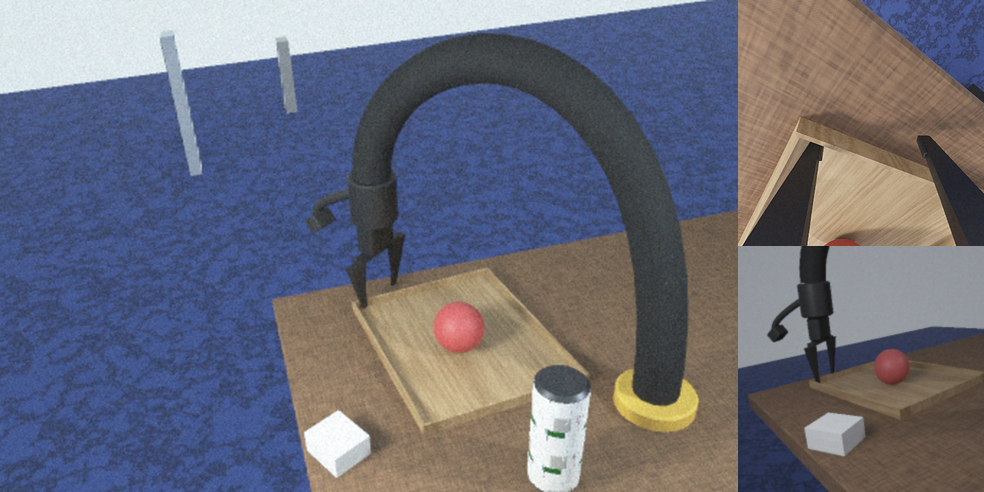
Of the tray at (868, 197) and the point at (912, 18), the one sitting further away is the point at (912, 18).
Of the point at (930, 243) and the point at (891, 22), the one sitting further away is the point at (891, 22).
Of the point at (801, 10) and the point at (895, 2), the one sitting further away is the point at (895, 2).
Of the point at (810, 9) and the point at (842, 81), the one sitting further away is the point at (842, 81).
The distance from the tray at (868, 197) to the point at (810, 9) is 15.0 cm.
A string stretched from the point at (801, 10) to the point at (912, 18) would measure 80.5 cm.
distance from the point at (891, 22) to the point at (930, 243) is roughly 75.9 cm
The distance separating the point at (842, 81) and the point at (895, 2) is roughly 76.9 cm.
